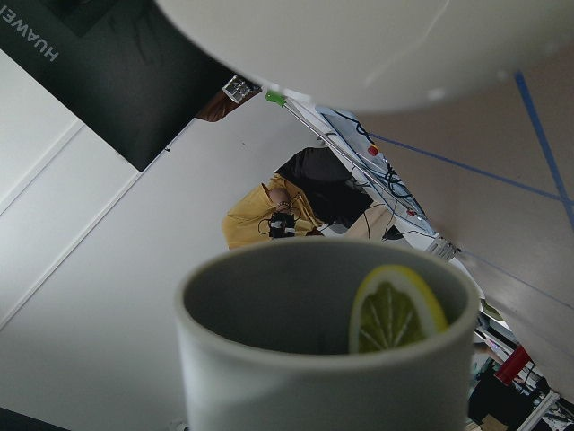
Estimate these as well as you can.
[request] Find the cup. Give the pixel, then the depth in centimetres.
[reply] x=315, y=377, 8.6 cm
